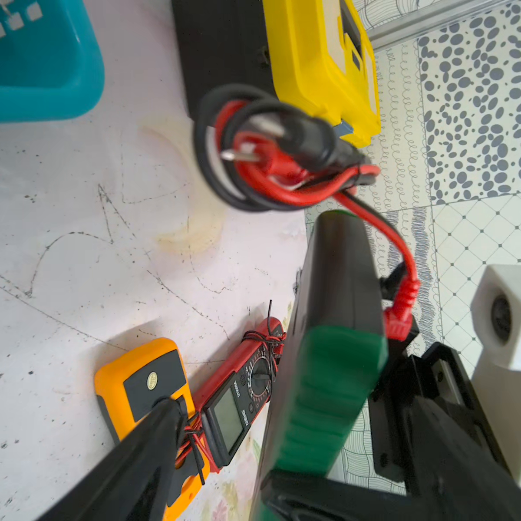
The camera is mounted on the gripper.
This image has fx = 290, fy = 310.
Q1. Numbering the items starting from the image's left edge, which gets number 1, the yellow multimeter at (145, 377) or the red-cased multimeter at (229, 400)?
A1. the yellow multimeter

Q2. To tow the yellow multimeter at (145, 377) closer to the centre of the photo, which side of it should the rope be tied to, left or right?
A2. right

